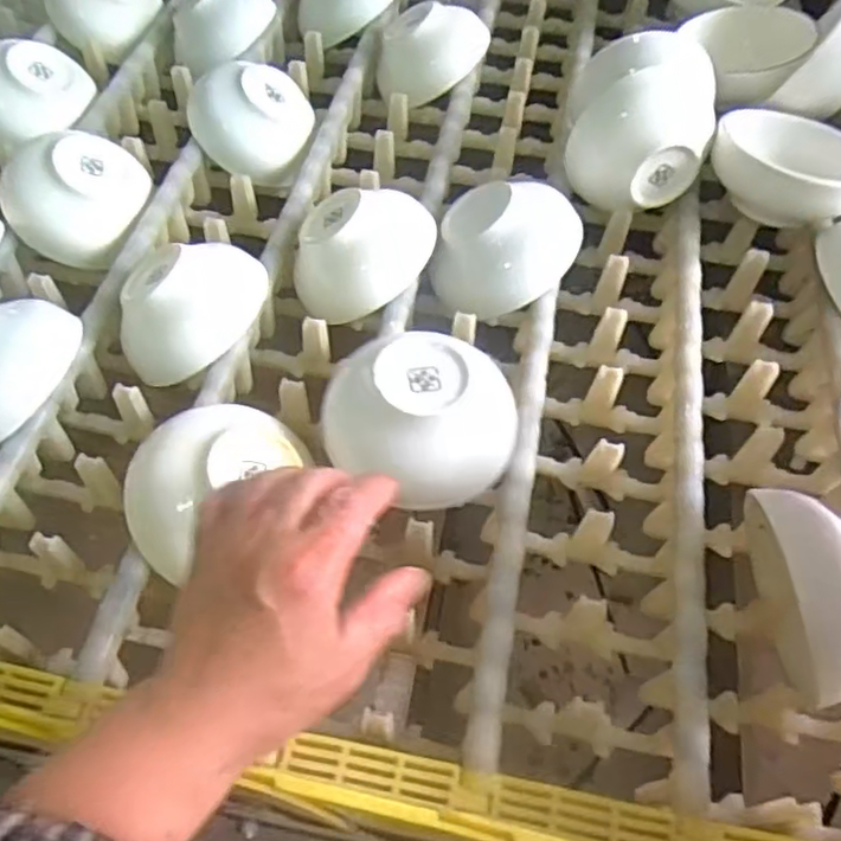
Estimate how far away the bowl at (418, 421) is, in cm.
43.9
